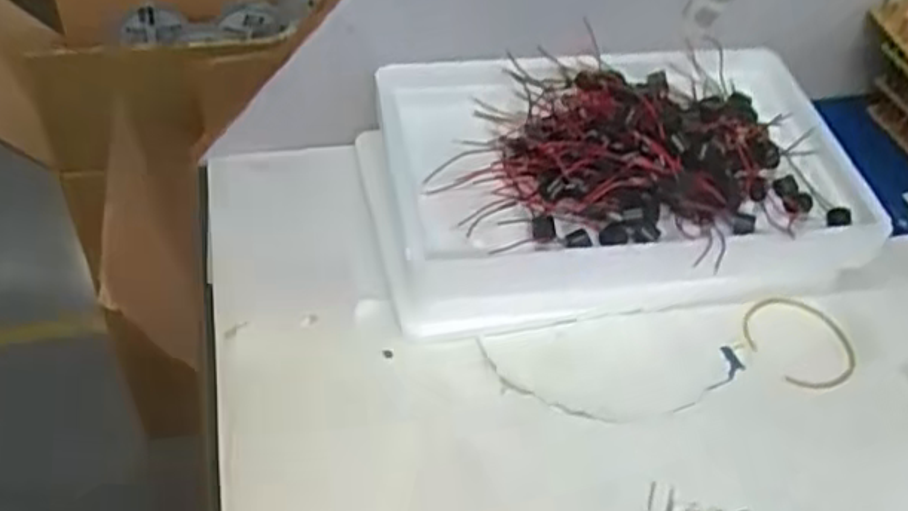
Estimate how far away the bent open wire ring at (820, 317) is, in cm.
43.6
